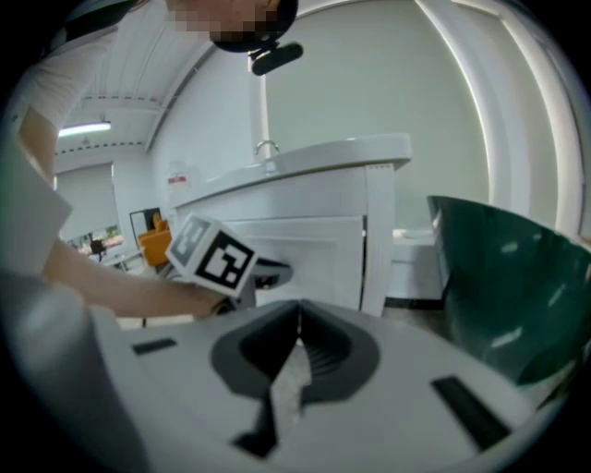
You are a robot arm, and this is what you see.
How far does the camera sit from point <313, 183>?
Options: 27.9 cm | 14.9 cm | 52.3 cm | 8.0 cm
27.9 cm

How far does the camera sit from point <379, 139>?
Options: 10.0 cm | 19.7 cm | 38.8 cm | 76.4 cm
19.7 cm

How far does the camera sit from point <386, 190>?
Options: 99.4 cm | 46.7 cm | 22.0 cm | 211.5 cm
22.0 cm

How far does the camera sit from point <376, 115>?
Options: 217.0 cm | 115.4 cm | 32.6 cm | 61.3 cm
61.3 cm

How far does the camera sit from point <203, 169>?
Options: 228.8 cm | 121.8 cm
121.8 cm

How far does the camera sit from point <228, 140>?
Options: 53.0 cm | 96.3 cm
96.3 cm

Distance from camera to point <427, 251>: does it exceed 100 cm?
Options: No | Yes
No

